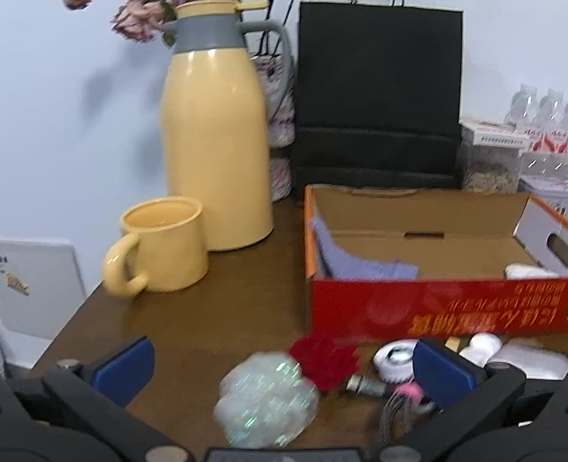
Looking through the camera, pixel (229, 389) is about 24.0 cm away.
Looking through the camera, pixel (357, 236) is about 53.2 cm away.
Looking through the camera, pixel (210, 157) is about 46.0 cm away.
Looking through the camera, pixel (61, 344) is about 33.9 cm away.
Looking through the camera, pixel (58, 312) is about 97.9 cm away.
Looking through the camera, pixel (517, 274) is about 41.2 cm away.
